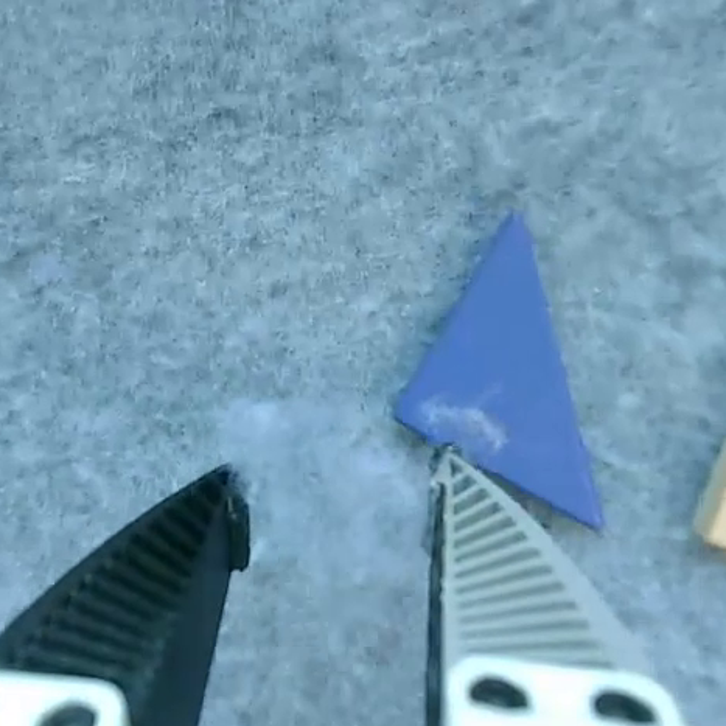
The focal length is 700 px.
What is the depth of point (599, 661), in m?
0.08
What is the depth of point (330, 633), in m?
0.16
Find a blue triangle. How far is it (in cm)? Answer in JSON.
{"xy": [499, 375], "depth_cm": 14.1}
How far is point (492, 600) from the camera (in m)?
0.09
